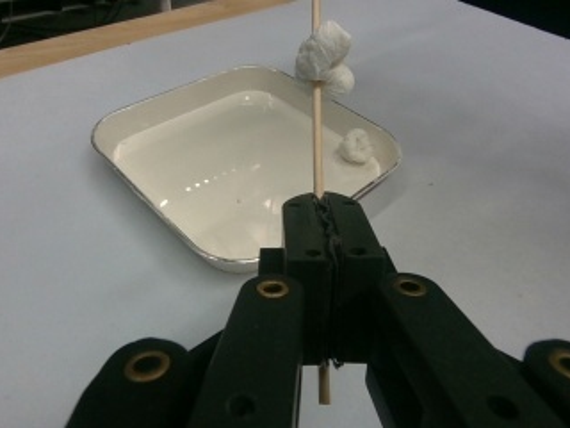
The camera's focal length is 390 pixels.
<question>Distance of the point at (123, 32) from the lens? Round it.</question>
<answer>about 40 cm</answer>
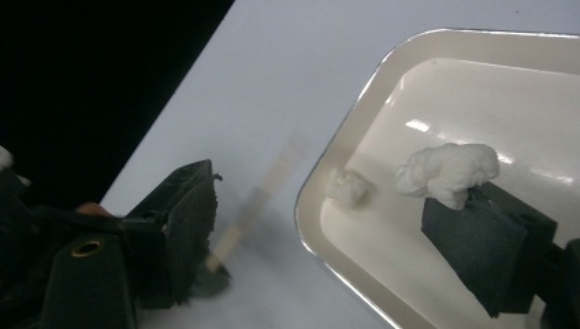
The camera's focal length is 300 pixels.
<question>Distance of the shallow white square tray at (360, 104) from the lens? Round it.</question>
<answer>about 19 cm</answer>
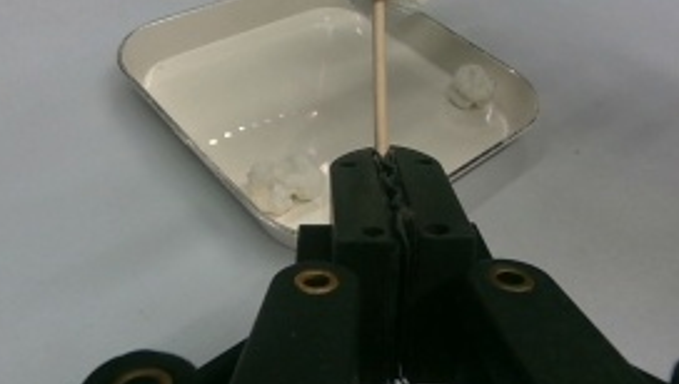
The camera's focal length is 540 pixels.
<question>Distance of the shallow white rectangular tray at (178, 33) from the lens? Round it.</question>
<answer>about 26 cm</answer>
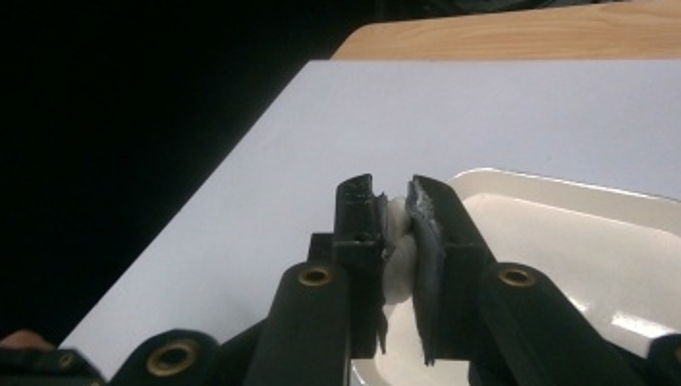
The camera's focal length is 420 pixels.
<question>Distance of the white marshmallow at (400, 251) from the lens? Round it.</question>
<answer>about 10 cm</answer>
